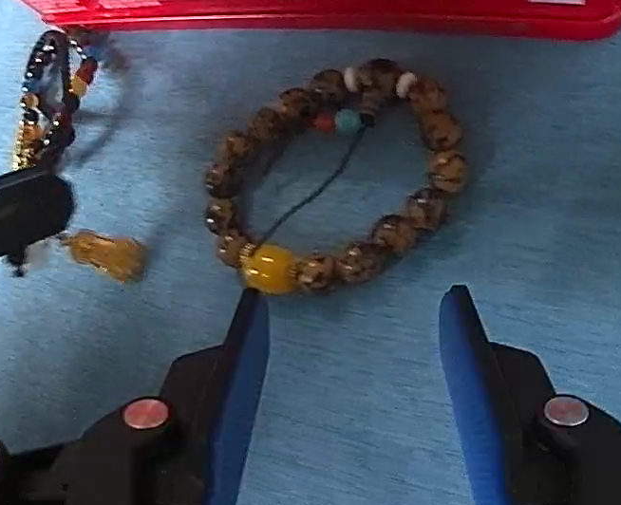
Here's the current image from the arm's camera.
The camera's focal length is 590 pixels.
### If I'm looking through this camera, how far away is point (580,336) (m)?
0.132 m.

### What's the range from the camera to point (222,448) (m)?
0.078 m.

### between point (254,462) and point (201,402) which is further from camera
Point (254,462).

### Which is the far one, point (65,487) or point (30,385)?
Point (30,385).

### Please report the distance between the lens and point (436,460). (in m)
0.141 m.

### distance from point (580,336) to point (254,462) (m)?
0.095 m.

